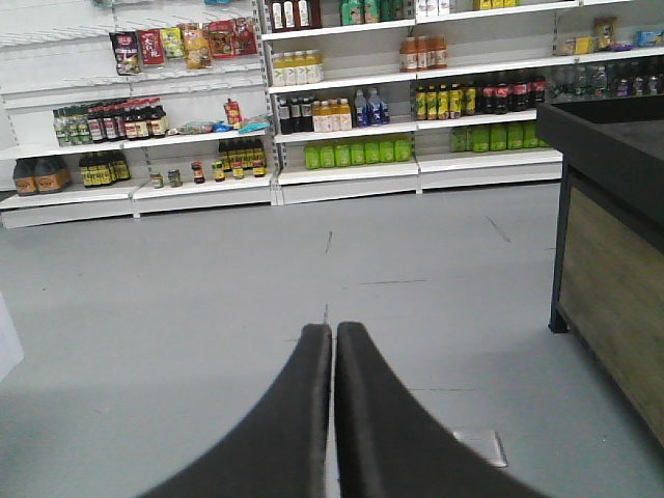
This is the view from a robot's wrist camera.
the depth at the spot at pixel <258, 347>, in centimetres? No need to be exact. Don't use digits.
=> One hundred eighty-two centimetres.
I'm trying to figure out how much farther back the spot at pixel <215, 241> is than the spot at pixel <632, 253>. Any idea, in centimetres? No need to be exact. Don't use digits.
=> One hundred sixty-two centimetres.
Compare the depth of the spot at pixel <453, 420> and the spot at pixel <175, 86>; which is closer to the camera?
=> The spot at pixel <453, 420>.
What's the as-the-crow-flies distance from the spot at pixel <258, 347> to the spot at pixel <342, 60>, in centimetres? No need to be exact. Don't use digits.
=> Two hundred nineteen centimetres.
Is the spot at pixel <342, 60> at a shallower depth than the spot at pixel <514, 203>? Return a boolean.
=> False
